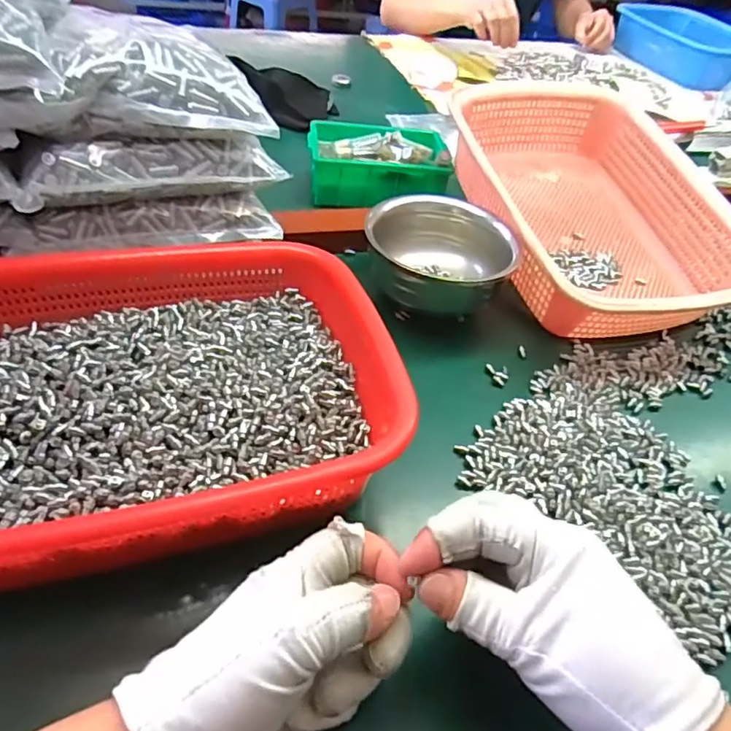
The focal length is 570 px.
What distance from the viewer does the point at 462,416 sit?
0.403 metres

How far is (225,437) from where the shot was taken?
0.309 m

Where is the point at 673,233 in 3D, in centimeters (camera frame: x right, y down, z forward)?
(30.2, -12.9, 55.9)

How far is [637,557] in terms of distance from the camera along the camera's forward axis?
0.328 m

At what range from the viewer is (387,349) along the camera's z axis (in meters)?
0.339

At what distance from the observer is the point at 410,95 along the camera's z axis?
84.9cm

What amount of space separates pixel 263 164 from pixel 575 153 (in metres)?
0.380

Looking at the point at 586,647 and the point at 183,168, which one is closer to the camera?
the point at 586,647

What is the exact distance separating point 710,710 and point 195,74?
0.429 m

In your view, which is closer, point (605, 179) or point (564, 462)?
point (564, 462)

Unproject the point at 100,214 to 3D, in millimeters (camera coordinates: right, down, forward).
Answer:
(-191, -109, 411)

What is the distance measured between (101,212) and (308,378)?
0.672 feet

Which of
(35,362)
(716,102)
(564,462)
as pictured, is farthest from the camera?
(716,102)

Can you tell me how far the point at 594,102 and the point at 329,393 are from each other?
46.0cm

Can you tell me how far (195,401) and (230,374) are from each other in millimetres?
31

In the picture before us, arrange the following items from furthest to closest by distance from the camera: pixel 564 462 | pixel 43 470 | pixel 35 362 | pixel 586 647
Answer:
1. pixel 564 462
2. pixel 35 362
3. pixel 43 470
4. pixel 586 647

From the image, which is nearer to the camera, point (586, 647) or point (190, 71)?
point (586, 647)

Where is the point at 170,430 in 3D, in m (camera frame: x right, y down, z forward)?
(-0.104, 0.035, 0.305)

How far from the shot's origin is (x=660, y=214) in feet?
1.877

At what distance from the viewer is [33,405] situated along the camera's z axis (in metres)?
0.312

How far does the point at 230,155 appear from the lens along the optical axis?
16.36 inches

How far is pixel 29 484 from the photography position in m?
0.281

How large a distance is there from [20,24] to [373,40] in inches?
33.00
